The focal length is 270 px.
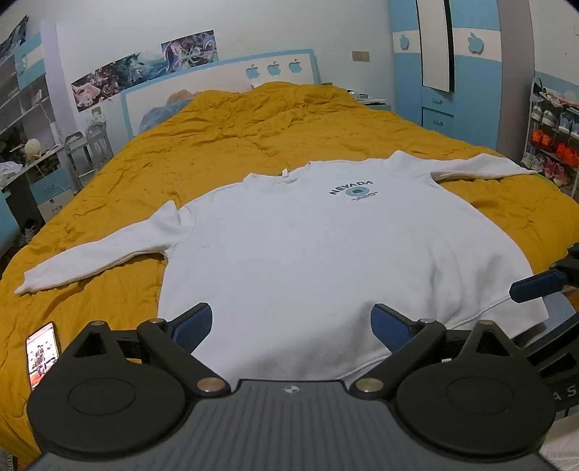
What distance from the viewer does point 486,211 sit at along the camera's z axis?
483 millimetres

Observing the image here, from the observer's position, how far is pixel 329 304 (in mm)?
284

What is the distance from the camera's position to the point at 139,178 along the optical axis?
0.851 m

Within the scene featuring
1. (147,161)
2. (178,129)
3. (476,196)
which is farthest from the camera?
(178,129)

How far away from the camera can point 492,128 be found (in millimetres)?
1261

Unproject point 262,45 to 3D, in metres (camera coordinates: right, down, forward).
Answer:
(-0.200, -1.512, 1.693)

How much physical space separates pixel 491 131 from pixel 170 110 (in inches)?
82.05

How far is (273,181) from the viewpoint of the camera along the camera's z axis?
0.631 metres

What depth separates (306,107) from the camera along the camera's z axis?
4.786ft

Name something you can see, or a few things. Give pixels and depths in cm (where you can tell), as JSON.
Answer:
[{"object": "white long-sleeved sweatshirt", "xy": [326, 246], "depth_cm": 37.3}, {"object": "blue wardrobe", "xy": [463, 73], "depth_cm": 125.4}, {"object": "yellow bedspread", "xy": [217, 145], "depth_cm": 106.6}, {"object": "phone", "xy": [42, 353]}]

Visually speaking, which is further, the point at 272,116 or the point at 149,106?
the point at 149,106

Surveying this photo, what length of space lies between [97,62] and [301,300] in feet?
8.120

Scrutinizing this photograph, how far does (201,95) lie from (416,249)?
5.518 ft

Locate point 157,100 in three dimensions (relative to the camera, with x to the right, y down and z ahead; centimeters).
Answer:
(-103.0, -109.7, 172.7)

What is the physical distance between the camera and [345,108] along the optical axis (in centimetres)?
150.3

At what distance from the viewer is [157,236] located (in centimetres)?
47.3

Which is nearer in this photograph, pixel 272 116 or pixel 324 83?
pixel 272 116

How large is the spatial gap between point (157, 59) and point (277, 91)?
1060mm
